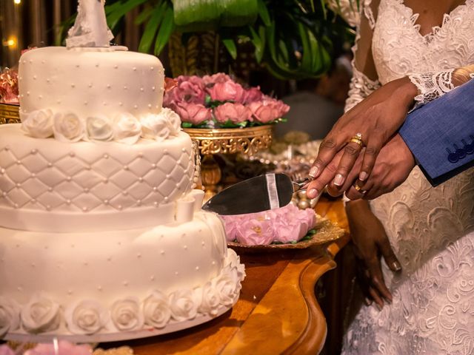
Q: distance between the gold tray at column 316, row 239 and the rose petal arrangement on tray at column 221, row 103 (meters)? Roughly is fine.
0.4
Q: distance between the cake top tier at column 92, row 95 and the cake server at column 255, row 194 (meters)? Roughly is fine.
0.3
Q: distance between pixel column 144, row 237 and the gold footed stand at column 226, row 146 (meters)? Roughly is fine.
0.6
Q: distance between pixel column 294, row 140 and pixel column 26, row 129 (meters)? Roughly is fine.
1.2
